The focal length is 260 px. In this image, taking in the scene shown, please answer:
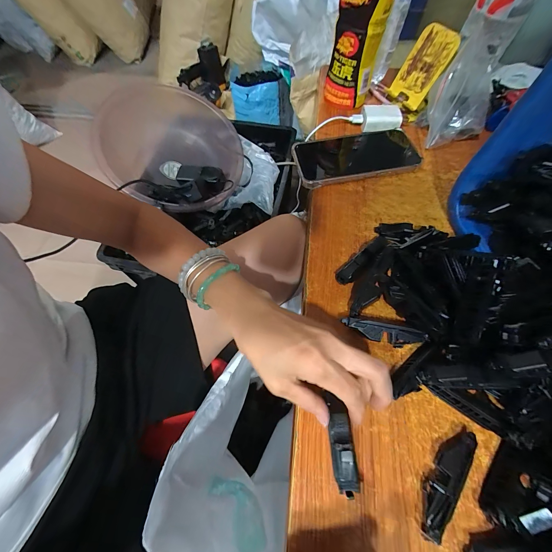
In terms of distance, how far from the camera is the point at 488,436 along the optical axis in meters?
0.217

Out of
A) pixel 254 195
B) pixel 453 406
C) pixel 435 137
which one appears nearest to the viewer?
pixel 453 406

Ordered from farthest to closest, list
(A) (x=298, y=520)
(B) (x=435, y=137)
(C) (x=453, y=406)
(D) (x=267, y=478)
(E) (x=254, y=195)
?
(E) (x=254, y=195), (D) (x=267, y=478), (B) (x=435, y=137), (C) (x=453, y=406), (A) (x=298, y=520)

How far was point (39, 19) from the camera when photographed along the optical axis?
153.0 centimetres

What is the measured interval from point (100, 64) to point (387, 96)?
2.143 metres

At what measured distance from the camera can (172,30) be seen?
1017 millimetres

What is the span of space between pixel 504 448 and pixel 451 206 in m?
0.243

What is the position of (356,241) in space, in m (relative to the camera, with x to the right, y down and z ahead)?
(0.096, -0.041, 0.309)

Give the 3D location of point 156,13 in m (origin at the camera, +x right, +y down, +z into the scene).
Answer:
(-0.810, -1.771, 1.751)

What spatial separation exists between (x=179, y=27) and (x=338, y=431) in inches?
54.95

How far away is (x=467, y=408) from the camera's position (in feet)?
0.712

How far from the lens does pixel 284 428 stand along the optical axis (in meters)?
0.624

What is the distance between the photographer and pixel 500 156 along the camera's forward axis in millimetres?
256

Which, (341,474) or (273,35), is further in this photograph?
(273,35)

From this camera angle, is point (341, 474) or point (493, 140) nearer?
point (341, 474)

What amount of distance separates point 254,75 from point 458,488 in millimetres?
1064

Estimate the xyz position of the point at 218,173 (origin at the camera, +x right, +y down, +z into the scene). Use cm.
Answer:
(-16.0, -28.5, 72.4)

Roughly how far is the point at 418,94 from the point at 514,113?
0.666ft

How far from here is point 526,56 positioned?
40.1 centimetres

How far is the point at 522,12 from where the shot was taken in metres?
0.329

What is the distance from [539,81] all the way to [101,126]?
2.931ft

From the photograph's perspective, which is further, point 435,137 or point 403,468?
point 435,137

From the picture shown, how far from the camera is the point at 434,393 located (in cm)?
23.1
